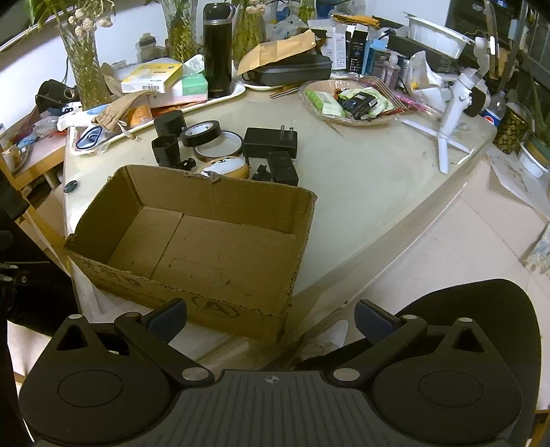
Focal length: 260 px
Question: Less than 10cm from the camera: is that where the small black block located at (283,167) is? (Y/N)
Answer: N

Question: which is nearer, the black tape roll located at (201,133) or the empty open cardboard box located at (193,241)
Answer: the empty open cardboard box

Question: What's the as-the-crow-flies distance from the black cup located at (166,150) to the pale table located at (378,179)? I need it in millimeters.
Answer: 338mm

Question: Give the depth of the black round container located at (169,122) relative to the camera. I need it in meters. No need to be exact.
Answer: 0.39m

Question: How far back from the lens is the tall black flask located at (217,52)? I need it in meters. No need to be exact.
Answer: 0.45m

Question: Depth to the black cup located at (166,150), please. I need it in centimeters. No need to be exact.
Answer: 34cm

